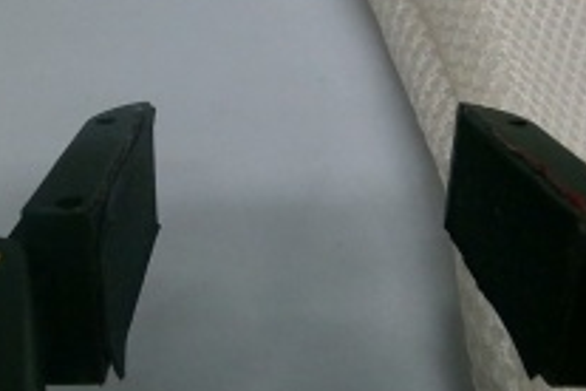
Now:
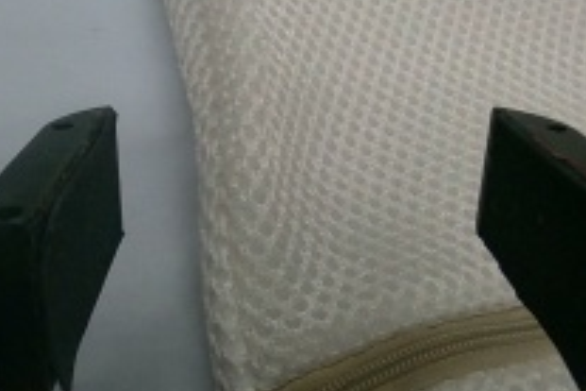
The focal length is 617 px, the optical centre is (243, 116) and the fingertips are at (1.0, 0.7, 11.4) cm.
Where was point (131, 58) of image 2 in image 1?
[358, 109]
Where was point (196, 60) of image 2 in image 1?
[443, 114]
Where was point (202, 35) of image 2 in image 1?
[447, 90]
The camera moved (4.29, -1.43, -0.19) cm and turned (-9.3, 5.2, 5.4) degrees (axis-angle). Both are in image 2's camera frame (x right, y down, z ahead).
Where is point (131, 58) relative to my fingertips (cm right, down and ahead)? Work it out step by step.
Match in image 1: (358, 109)
Lens distortion: small
With the camera's turn undone = (358, 109) rotated by (9.3, -5.2, -5.4) degrees = (296, 0)
Disparity in x = 296 - 131 = 165 px
Pixels from centre = 296 - 243 = 53 px
Depth = (focal length * move right - pixels from centre * move ahead) / disparity = (617 * 4.29 - 53 * (-0.19)) / 165 = (2646.93 - (-10.07)) / 165 = 2657 / 165 = 16.1 cm
Right of the camera = (x - centre x) * depth / focal length = (131 - 243) * 16.1 / 617 = -2.9 cm
Down from the camera = (y - centre y) * depth / focal length = (58 - 116) * 16.1 / 617 = -1.5 cm
Offset = (right, down, depth) - fingertips = (-2.9, -1.5, 16.1) - (1.0, 0.7, 11.4) = (-3.9, -2.2, 4.7) cm
Would closing now pinch that exact spot? no
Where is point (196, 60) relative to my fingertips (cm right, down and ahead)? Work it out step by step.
Match in image 1: (443, 114)
Lens distortion: small
With the camera's turn undone = (443, 114) rotated by (9.3, -5.2, -5.4) degrees = (380, -2)
Disparity in x = 380 - 196 = 184 px
Pixels from centre = 380 - 243 = 137 px
Depth = (focal length * move right - pixels from centre * move ahead) / disparity = (617 * 4.29 - 137 * (-0.19)) / 184 = (2646.93 - (-26.03)) / 184 = 2672.96 / 184 = 14.5 cm
Right of the camera = (x - centre x) * depth / focal length = (196 - 243) * 14.5 / 617 = -1.1 cm
Down from the camera = (y - centre y) * depth / focal length = (60 - 116) * 14.5 / 617 = -1.3 cm
Offset = (right, down, depth) - fingertips = (-1.1, -1.3, 14.5) - (1.0, 0.7, 11.4) = (-2.1, -2.0, 3.1) cm
Would closing now pinch that exact spot? no
